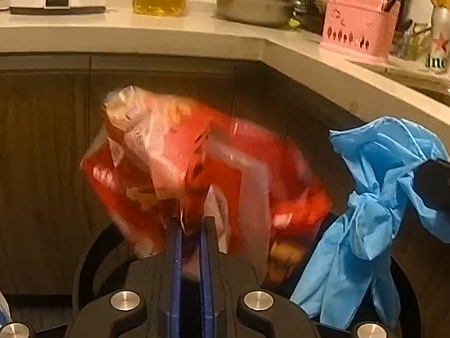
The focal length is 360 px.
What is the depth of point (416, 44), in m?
0.882
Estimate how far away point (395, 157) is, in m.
0.163
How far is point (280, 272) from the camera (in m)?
0.146
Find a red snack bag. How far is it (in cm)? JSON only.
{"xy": [168, 157], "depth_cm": 12.7}
